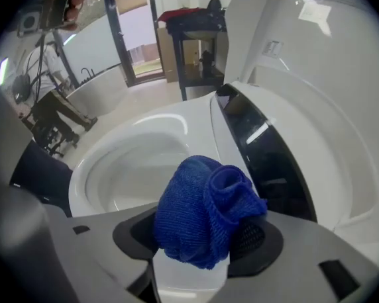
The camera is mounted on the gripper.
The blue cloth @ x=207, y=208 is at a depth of 0.07 m.
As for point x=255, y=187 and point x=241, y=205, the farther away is point x=255, y=187.
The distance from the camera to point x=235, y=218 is 0.06 m.
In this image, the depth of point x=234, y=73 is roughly 0.21 m.
